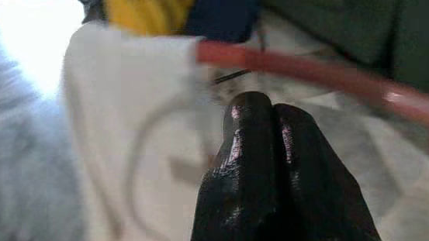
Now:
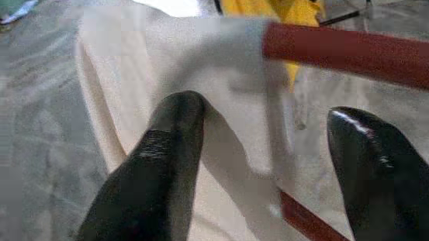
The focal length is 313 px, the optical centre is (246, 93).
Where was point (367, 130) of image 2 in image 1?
on the gripper
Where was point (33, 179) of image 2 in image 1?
out of view
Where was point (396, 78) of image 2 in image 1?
on the gripper
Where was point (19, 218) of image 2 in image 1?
out of view
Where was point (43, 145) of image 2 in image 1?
out of view
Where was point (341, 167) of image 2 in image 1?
on the gripper
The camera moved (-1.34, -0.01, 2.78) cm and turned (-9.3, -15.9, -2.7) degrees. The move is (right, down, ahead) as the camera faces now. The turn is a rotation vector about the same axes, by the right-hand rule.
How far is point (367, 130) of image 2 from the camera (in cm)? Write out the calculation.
In image 1: it moves with the camera, so can't triangulate
Depth by eye ≈ 7.8 cm
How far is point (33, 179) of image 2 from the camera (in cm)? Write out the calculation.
In image 1: out of view, so can't triangulate
Depth by eye ≈ 99.3 cm
